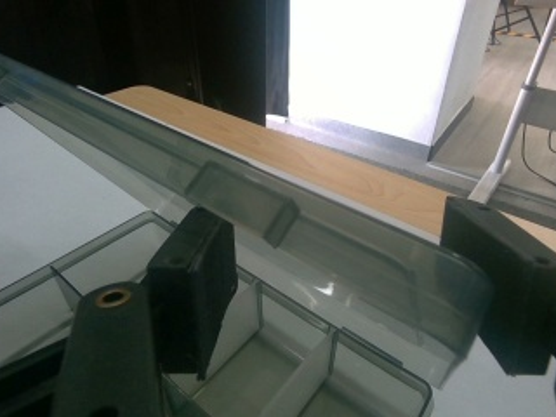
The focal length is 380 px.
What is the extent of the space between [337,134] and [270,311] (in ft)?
5.732

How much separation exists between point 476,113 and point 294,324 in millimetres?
2332

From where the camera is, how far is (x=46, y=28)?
1.124m

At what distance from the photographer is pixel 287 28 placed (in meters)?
1.674

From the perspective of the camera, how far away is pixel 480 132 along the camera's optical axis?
1923 mm

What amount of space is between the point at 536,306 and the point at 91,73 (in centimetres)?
144.0

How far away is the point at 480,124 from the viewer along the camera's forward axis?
2015 millimetres

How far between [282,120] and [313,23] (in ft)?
1.642

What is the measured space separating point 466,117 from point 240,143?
202.3 cm

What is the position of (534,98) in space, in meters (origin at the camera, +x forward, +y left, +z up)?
(1.342, -0.960, 0.414)

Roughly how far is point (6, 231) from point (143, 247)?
13.0 centimetres

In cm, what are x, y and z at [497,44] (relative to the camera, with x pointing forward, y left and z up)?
(343.5, -209.3, 156.5)

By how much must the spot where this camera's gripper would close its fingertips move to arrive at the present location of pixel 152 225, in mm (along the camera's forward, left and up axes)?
(142, 98, -4)

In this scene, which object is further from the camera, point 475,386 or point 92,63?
point 92,63

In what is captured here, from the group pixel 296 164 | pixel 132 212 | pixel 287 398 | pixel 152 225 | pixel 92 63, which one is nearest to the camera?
pixel 287 398

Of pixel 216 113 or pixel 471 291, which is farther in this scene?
pixel 216 113

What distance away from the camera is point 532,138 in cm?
189.0

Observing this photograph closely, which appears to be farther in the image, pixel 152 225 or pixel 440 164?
pixel 440 164

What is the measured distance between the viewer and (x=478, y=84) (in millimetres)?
2536

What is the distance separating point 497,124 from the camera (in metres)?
2.020

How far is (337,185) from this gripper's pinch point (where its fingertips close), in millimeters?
283

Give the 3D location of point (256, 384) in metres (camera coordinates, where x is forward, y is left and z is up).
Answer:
(0.199, 0.011, -0.093)

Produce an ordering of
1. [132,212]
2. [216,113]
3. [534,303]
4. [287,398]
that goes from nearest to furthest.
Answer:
[534,303], [287,398], [132,212], [216,113]

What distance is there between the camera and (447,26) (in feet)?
4.576

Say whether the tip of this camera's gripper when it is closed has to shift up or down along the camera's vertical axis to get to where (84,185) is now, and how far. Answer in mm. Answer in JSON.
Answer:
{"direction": "up", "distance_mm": 28}

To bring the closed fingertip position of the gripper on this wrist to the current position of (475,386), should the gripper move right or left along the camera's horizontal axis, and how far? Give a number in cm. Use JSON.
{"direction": "right", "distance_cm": 8.9}

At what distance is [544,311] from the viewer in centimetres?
6.7
